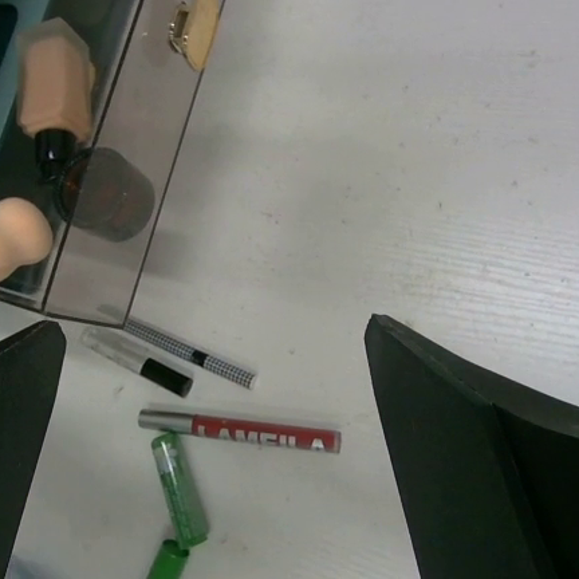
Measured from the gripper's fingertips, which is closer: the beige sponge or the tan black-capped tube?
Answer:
beige sponge
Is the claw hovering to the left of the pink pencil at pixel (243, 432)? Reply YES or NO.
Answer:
YES
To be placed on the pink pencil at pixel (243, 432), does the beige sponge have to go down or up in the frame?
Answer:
down
